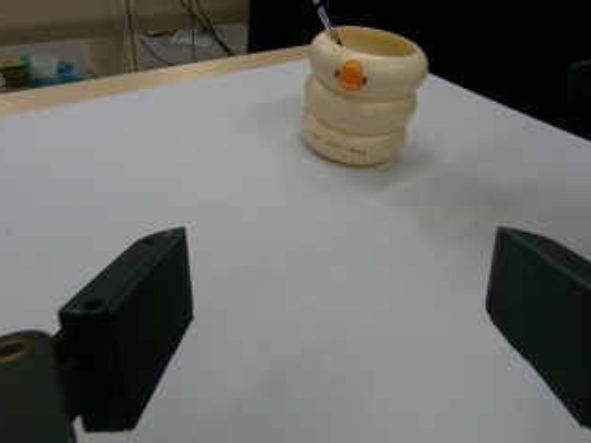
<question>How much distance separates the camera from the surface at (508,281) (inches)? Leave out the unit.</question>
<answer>3.7</answer>
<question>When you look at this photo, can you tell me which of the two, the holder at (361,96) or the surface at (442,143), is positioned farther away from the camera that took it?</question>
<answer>surface at (442,143)</answer>
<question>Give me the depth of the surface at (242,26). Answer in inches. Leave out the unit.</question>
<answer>69.5</answer>
